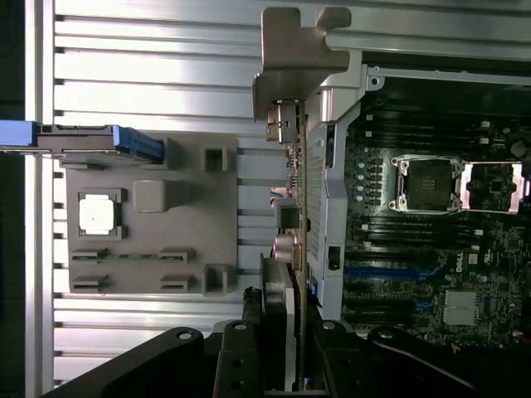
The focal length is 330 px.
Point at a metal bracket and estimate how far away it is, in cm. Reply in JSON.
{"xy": [297, 58], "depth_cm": 10.4}
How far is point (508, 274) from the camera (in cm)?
42.6
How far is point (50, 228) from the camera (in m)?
0.424
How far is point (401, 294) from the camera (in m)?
0.423
